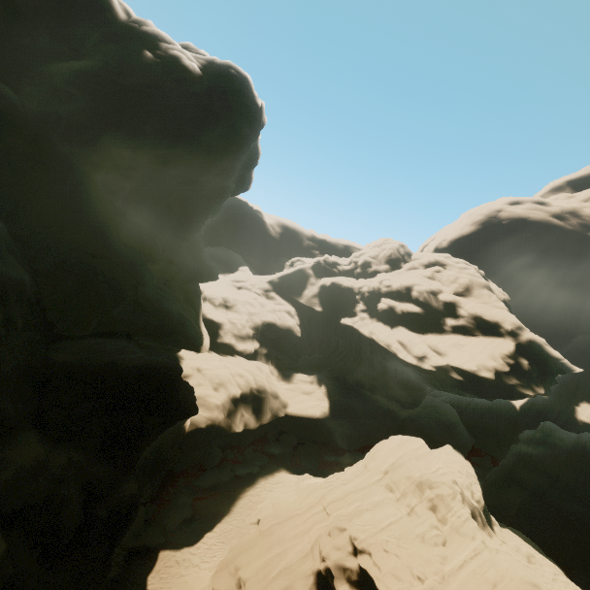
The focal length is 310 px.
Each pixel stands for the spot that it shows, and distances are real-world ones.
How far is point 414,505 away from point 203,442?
1486cm

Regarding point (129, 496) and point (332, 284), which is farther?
point (332, 284)

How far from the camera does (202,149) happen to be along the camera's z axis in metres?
23.2

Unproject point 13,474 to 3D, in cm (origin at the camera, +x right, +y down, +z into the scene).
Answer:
(-862, 548, 962)

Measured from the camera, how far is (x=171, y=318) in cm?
1999

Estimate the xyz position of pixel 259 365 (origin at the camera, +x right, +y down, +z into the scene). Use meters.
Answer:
(-3.65, 7.30, 32.16)

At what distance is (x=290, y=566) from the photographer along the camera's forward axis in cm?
1314

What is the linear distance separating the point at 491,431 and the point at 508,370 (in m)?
26.4

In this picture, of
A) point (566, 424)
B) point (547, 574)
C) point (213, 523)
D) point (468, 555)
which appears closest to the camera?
point (468, 555)

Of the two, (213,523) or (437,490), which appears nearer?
(437,490)

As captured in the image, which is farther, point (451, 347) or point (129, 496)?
point (451, 347)

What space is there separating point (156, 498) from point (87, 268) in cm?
1483

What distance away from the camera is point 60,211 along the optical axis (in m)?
17.3

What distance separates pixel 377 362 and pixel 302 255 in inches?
1726

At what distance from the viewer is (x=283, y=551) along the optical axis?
13.8 m

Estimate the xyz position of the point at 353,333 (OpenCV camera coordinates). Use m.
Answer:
(7.32, 4.77, 38.38)

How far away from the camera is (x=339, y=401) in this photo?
34.7 metres

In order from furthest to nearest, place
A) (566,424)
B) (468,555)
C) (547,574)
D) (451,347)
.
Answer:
(566,424) > (451,347) > (547,574) > (468,555)

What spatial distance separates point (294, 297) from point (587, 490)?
35827 mm

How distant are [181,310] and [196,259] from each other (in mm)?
4655

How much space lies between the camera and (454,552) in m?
13.5

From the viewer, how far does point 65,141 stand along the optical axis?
17.7 m

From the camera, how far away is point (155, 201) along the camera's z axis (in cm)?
2237
